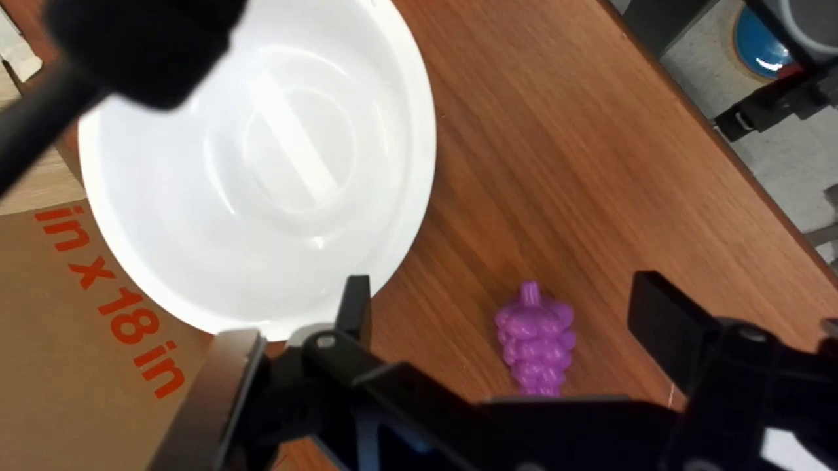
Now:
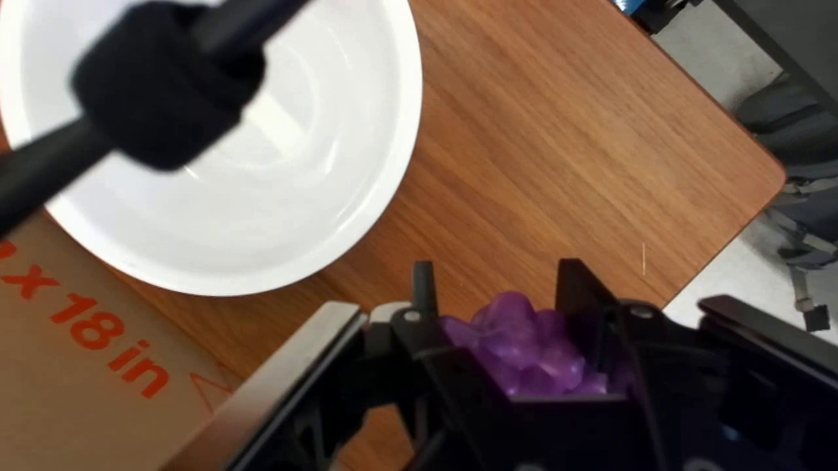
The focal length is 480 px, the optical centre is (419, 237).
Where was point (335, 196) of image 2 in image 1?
[350, 257]
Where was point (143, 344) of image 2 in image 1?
[170, 344]
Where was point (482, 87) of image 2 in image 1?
[521, 175]
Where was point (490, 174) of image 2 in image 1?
[512, 264]
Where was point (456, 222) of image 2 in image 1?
[468, 304]
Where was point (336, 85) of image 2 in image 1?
[376, 148]
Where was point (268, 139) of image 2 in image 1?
[307, 186]
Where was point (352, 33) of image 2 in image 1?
[394, 105]
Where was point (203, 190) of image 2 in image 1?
[240, 224]
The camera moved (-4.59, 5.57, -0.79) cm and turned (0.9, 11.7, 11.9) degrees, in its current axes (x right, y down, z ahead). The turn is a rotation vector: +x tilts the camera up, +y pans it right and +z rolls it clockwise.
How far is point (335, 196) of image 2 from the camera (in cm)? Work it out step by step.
Match in image 1: (350, 257)
Lens distortion: small
Corrected for the turn = (350, 257) rotated by (-0.9, -11.7, -11.9) degrees = (253, 291)
Shift in y = 291 - 196 = 95 px
Pixels from centre = 291 - 237 = 54 px
Depth = (focal length * move down - pixels from centre * move ahead) / shift = (480 * 5.57 - 54 * (-0.79)) / 95 = (2673.6 - (-42.66)) / 95 = 2716.26 / 95 = 28.6 cm
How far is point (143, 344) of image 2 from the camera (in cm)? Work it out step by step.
Match in image 1: (170, 344)
Lens distortion: small
Corrected for the turn = (170, 344) rotated by (-0.9, -11.7, -11.9) degrees = (62, 434)
Shift in y = 434 - 344 = 90 px
Pixels from centre = 434 - 237 = 197 px
Depth = (focal length * move down - pixels from centre * move ahead) / shift = (480 * 5.57 - 197 * (-0.79)) / 90 = (2673.6 - (-155.63)) / 90 = 2829.23 / 90 = 31.4 cm
